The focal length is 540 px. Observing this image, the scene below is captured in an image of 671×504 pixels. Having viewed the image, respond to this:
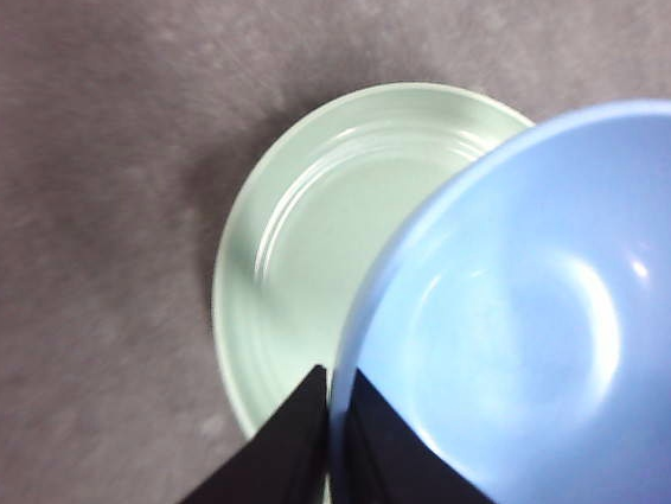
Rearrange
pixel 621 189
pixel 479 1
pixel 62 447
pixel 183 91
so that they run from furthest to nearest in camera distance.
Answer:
pixel 479 1
pixel 183 91
pixel 62 447
pixel 621 189

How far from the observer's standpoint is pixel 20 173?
0.220 metres

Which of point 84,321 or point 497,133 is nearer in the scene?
point 84,321

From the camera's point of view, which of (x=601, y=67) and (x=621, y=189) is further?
(x=601, y=67)

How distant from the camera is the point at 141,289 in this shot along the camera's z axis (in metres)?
0.227

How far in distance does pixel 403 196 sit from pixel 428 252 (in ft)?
0.396

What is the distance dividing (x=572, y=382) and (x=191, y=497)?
12.5cm

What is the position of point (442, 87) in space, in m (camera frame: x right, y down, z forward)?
(0.050, -0.076, 0.249)

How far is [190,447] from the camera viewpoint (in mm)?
223

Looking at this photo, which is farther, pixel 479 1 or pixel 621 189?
pixel 479 1

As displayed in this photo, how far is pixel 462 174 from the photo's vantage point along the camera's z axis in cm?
10.2

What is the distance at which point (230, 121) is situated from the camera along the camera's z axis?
0.812 ft

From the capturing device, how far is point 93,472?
0.211 metres

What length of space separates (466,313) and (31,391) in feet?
0.553

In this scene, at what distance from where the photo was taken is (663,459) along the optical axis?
0.153 m

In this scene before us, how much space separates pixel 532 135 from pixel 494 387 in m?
0.082

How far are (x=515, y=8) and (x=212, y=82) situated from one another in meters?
0.176

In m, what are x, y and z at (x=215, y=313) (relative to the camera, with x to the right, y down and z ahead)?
(-0.046, 0.024, 0.208)

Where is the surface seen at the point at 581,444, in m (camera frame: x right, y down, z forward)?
(0.072, 0.056, 0.158)

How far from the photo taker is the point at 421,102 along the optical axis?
0.250 metres

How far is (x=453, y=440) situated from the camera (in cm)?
15.5

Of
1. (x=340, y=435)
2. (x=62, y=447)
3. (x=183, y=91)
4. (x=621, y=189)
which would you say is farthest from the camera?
(x=183, y=91)

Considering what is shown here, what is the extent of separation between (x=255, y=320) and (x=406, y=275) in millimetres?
100
